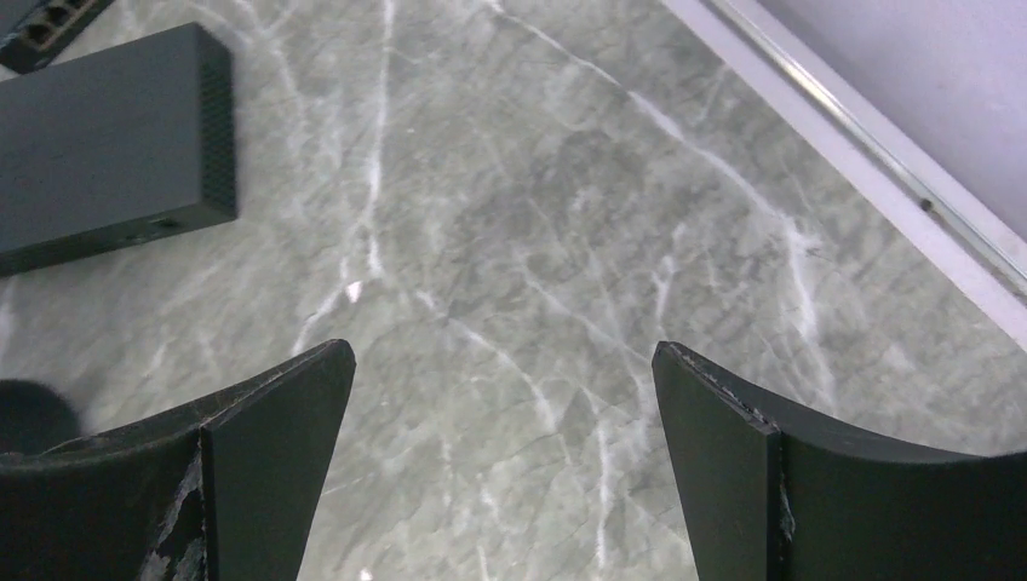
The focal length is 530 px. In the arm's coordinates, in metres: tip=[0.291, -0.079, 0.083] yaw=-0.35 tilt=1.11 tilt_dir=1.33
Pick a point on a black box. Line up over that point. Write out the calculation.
Black box: pixel (115, 120)
Going straight down, the gripper lands at: (548, 371)
Error right in the picture ~ -0.214 m
Error up in the picture ~ 0.124 m
Picture right, in the arm's axes = (cos(yaw), sin(yaw)) = (cos(-0.35), sin(-0.35)) = (0.939, -0.343)
Picture up, in the arm's axes = (-sin(yaw), cos(yaw)) = (0.343, 0.939)
Move = error right * picture right + error up * picture up = -0.214 * (0.939, -0.343) + 0.124 * (0.343, 0.939) = (-0.158, 0.190) m
Target = tip + move = (0.291, -0.079) + (-0.158, 0.190) = (0.133, 0.111) m
Length of the move = sqrt((-0.158)**2 + 0.190**2) = 0.247 m
Lined up before moving (within 0.02 m)? 0.247 >= 0.02, so no
